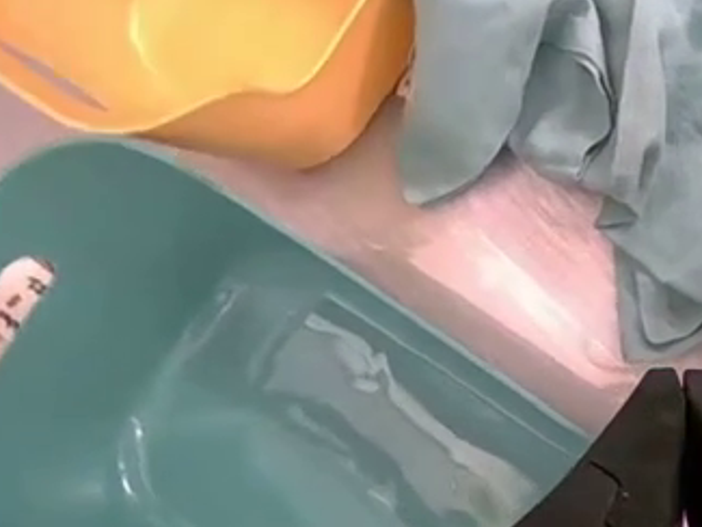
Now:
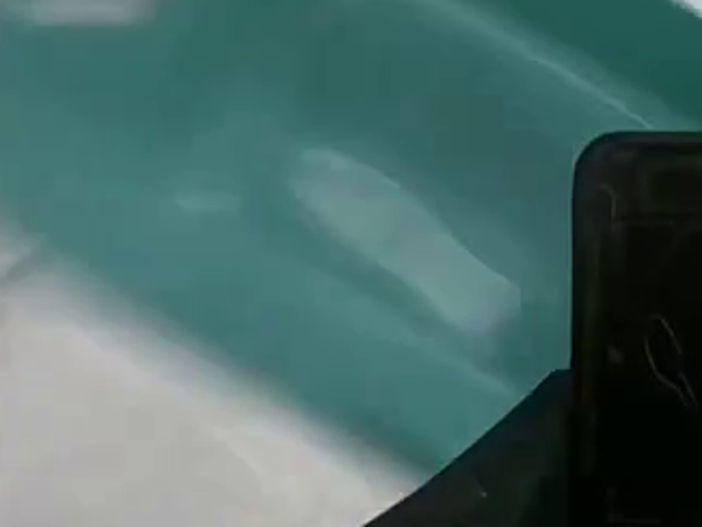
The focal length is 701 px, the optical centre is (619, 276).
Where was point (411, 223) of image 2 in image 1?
[282, 496]
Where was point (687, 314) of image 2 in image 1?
moved
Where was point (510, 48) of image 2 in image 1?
[381, 328]
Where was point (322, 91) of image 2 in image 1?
[216, 369]
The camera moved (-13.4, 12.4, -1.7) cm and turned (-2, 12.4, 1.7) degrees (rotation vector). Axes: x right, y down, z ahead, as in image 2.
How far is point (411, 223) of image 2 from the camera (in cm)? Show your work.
Same point in image 1: (282, 496)
Lens distortion: small
With the camera's turn undone = (282, 496) rotated by (2, -12.4, -1.7) degrees = (83, 512)
Parallax in x = 83 − 411 = -328 px
Pixels from centre = 83 − 619 = -536 px
Depth = (focal length × move right − pixels from centre × move ahead) / parallax = (701 × (-13.4) − (-536) × (-1.7)) / (-328) = (-9393.4 − 911.2) / (-328) = -10304.6 / (-328) = 31.4 cm
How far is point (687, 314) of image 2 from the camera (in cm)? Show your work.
Same point in image 1: it moved, so can't triangulate
Estimated depth ≈ 8.5 cm
